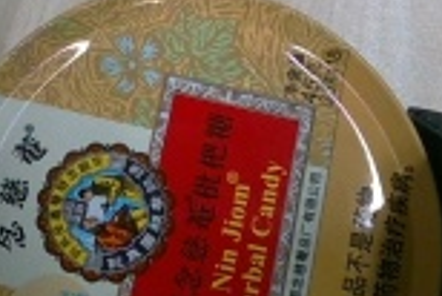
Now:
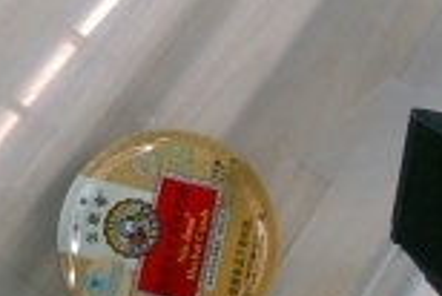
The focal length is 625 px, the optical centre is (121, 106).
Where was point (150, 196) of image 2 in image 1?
moved
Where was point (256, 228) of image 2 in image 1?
moved
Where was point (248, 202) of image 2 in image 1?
moved
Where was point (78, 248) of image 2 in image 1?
moved
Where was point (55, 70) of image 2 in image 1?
out of view
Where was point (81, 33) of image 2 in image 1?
out of view
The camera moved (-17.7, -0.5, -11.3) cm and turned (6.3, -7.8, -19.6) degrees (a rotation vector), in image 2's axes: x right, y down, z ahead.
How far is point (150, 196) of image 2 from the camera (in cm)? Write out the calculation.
Match in image 1: it moved, so can't triangulate
Estimated depth ≈ 20.0 cm
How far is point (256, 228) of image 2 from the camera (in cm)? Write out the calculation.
Match in image 1: it moved, so can't triangulate
Estimated depth ≈ 19.8 cm
